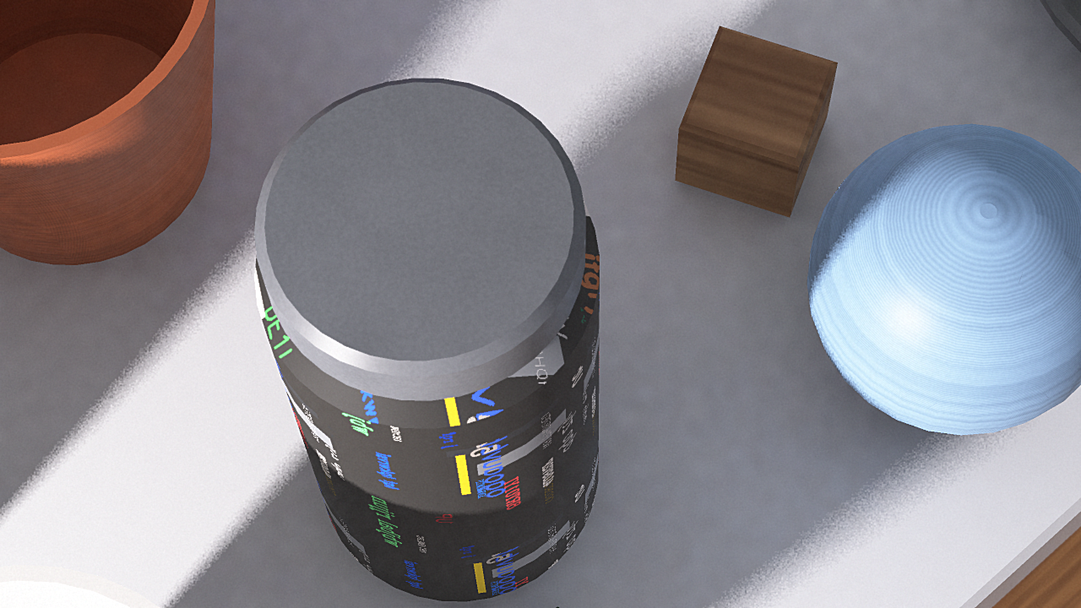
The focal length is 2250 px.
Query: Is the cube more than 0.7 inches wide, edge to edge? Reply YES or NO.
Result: YES
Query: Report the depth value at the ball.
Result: 17.8 inches or so.
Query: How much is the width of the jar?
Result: The jar: about 2.3 inches.
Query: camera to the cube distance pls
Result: I'd say 19.9 inches.
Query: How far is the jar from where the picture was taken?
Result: Roughly 14.7 inches from the viewpoint.
